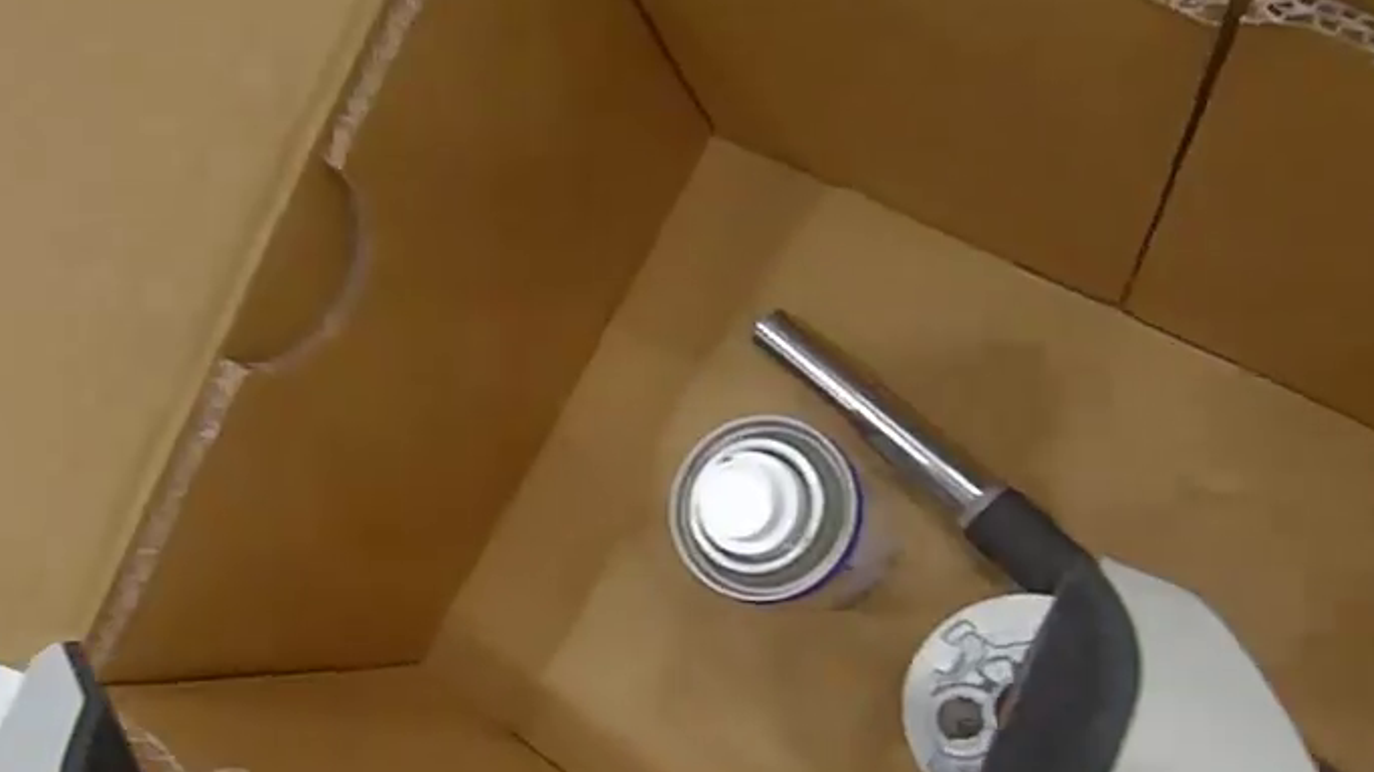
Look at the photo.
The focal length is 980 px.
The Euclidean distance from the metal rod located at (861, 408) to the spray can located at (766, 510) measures 101 mm.
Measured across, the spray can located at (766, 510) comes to 45 mm.
